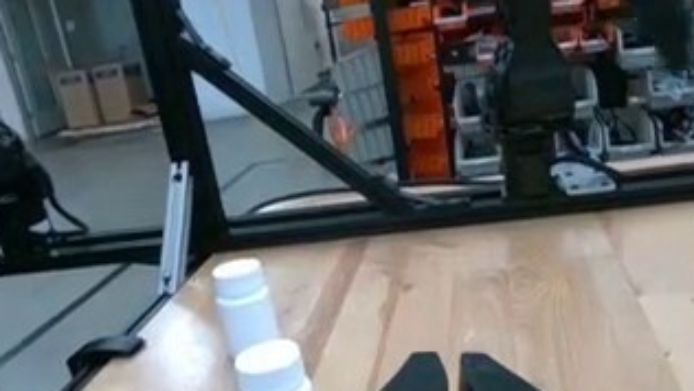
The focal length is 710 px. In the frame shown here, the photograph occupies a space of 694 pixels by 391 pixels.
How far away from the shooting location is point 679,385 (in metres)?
0.403

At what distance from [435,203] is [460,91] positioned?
1.882 meters

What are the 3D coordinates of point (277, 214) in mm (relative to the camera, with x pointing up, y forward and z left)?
(-24, 849, 80)

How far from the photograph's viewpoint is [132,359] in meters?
0.583

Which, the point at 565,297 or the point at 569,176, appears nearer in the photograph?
the point at 565,297

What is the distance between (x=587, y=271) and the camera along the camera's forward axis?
58.5cm

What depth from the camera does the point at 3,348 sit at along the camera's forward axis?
2.639 m

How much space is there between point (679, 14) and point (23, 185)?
0.725m

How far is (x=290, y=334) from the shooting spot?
0.571 metres

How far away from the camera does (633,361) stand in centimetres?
43.8

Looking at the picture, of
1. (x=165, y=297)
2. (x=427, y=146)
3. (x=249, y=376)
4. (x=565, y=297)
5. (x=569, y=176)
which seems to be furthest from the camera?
(x=427, y=146)

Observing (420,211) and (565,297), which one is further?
(420,211)

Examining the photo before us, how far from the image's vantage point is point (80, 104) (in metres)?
4.973

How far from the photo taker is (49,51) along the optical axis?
16.100 ft

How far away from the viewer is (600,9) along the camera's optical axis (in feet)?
7.331

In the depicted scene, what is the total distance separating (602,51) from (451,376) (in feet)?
6.663

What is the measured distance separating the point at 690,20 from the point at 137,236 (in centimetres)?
67.6

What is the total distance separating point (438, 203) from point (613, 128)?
1.784 meters

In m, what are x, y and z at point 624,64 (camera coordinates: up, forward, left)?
(0.403, 2.218, -0.867)

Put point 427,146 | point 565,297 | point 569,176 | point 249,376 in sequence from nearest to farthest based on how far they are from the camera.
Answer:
point 249,376, point 565,297, point 569,176, point 427,146

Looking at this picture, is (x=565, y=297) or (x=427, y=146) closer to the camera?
(x=565, y=297)

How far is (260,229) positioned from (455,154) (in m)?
1.937

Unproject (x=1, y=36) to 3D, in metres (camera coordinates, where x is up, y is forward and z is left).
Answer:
(1.043, 4.902, 2.286)
